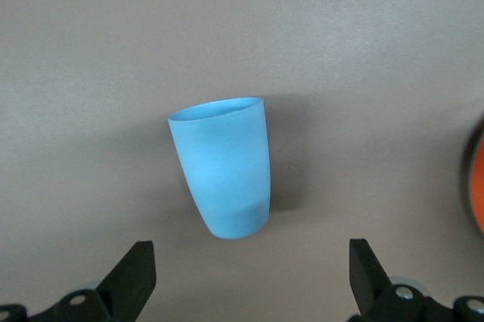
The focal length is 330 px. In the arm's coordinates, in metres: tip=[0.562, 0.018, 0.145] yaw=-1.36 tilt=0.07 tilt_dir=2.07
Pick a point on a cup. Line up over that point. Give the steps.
Cup: pixel (219, 135)
Where the gripper would land: (269, 179)
Offset right in the image ≈ -0.033 m
Offset up in the image ≈ 0.042 m
Image right, in the arm's axes = (cos(yaw), sin(yaw)) = (cos(-1.36), sin(-1.36)) = (0.209, -0.978)
Image up, in the arm's axes = (-sin(yaw), cos(yaw)) = (0.978, 0.209)
Move = offset right × image right + offset up × image up = -0.033 × (0.209, -0.978) + 0.042 × (0.978, 0.209) = (0.034, 0.041) m
Target = tip + move = (0.562, 0.018) + (0.034, 0.041) = (0.596, 0.059) m
Distance to move = √(0.034² + 0.041²) = 0.053 m
Already lined up (within 0.02 m)? 0.053 ≥ 0.02, so no
